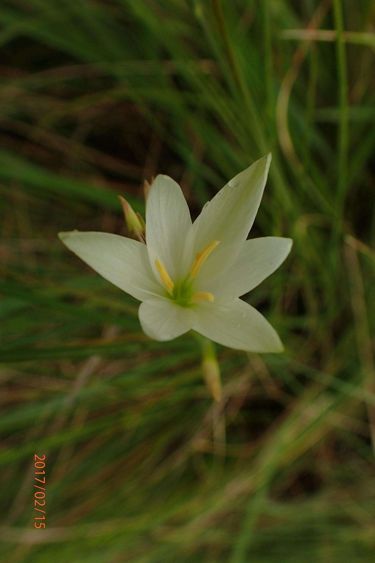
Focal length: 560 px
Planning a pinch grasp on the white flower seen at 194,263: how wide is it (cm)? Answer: 5 cm
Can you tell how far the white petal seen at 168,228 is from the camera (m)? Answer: 0.14 m
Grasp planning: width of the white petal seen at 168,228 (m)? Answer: 0.01 m
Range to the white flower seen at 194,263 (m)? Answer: 0.14 m
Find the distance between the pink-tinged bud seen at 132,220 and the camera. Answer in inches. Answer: 5 in
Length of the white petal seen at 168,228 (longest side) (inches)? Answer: 1 in
